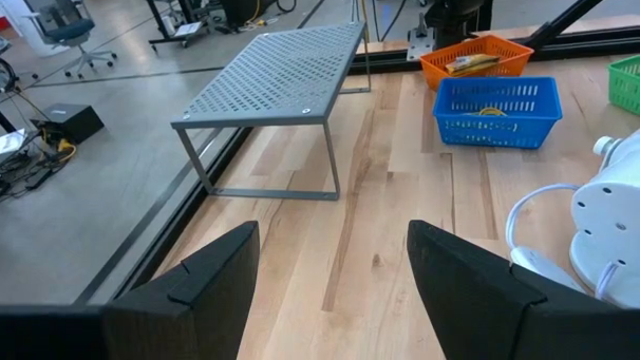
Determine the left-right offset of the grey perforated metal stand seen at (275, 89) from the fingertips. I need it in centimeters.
left 5.2 centimeters
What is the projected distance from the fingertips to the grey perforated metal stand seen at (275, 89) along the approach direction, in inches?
~15.0 inches
